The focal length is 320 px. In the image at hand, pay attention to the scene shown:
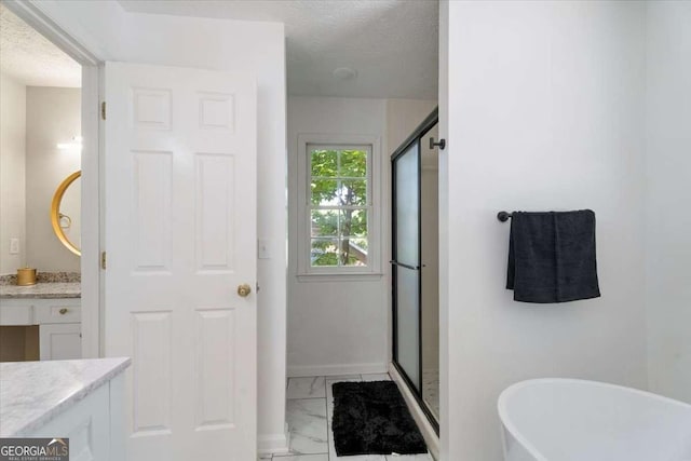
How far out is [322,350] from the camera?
277cm

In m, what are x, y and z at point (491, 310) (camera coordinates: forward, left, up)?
(1.47, -0.68, -0.37)

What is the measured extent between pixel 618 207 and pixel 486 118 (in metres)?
0.79

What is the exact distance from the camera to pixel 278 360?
5.96 ft

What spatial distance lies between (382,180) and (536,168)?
4.82ft

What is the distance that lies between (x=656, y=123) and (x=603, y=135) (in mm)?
231

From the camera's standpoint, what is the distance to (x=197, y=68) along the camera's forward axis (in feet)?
5.67

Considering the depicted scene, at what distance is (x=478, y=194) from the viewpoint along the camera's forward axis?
57.2 inches

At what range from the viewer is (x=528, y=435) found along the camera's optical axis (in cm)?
119

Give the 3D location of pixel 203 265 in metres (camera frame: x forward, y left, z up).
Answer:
(1.62, 0.73, -0.18)

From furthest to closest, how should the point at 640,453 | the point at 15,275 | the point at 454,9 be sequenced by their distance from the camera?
the point at 15,275 → the point at 454,9 → the point at 640,453

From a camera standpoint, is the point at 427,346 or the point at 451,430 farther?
the point at 427,346

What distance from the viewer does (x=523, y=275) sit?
1370 mm

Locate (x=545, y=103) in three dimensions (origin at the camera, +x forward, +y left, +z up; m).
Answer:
(1.49, -0.94, 0.60)

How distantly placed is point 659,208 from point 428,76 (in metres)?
1.66

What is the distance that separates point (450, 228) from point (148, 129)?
1.53 meters

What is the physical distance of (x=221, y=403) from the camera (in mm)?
1624

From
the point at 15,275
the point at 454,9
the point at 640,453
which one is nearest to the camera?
the point at 640,453

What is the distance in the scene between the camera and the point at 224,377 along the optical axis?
5.34ft

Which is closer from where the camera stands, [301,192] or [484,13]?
[484,13]

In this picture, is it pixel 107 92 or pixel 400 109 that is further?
pixel 400 109

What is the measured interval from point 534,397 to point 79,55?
8.13 feet

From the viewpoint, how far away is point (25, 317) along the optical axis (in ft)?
6.75
